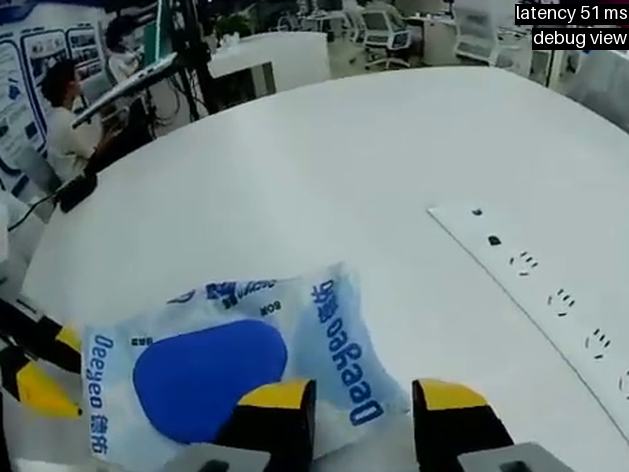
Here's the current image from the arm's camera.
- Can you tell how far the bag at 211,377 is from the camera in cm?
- 15.1 centimetres
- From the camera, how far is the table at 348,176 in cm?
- 29.3 centimetres
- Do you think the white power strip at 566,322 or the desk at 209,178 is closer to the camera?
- The white power strip
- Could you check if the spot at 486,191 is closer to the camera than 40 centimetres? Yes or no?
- Yes
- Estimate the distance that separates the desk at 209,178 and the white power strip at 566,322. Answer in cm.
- 38.8 centimetres
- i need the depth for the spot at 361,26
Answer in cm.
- 315.2 centimetres
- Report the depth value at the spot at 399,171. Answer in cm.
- 28.8 centimetres
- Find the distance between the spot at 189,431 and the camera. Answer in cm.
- 12.8 centimetres
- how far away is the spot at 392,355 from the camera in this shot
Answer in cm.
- 15.7 centimetres
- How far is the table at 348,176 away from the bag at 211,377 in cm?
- 22.4 centimetres
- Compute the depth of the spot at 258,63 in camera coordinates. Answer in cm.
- 171.5 centimetres
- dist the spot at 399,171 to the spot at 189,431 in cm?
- 28.8 centimetres
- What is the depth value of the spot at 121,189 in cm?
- 39.2 centimetres
